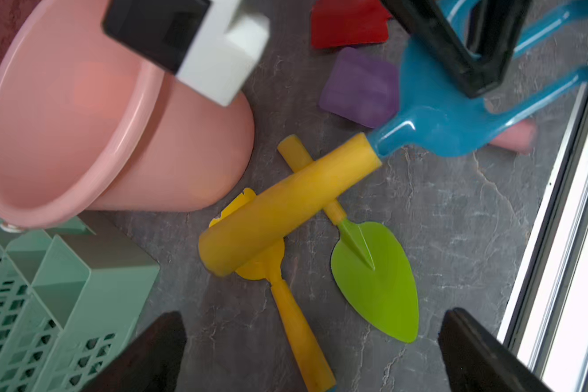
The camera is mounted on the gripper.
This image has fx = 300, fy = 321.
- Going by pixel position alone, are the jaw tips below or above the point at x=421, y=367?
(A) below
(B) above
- B
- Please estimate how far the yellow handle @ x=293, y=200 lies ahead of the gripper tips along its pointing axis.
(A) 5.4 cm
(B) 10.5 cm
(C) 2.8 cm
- A
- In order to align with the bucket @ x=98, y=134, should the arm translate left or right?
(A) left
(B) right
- A
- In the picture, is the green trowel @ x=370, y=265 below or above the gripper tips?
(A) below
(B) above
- B
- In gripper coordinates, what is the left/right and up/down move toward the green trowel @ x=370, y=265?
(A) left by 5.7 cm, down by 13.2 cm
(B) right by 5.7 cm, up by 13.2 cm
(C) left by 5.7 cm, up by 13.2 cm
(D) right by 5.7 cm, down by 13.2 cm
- D
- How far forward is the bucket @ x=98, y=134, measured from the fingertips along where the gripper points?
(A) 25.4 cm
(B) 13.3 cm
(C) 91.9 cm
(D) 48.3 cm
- A
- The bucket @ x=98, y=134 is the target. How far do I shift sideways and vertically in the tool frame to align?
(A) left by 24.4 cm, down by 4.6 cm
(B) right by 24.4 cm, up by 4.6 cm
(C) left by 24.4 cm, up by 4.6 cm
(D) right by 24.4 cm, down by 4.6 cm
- A
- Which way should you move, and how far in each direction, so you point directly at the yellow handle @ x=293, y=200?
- Left by 0.9 cm, up by 0.7 cm.
